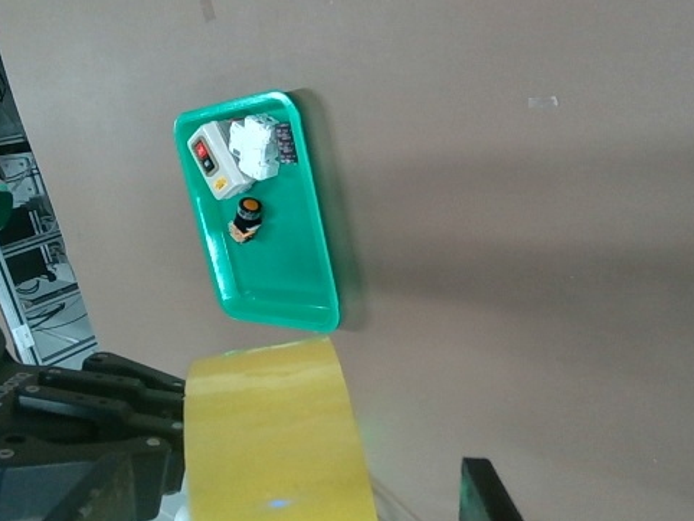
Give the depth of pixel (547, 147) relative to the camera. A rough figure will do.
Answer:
About 55 centimeters.
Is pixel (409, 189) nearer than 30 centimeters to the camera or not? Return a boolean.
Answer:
false
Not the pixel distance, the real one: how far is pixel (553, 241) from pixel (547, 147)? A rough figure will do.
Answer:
Best guess: 10 centimeters.
